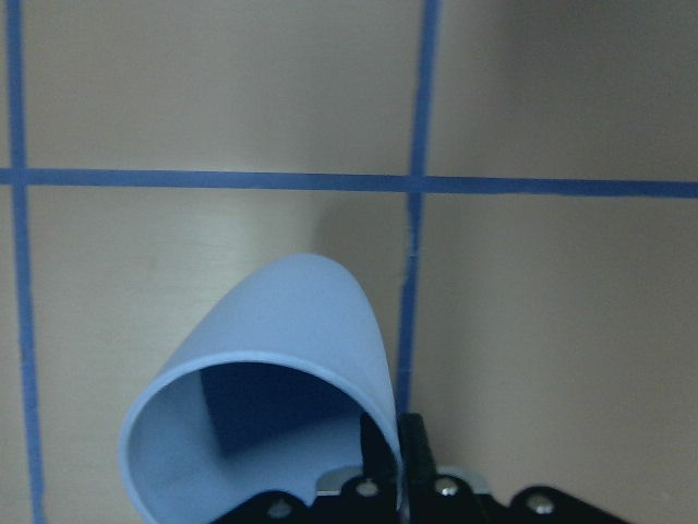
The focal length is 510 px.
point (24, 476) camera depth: 0.353 meters
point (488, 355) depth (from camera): 0.321 meters
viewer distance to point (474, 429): 0.333 meters
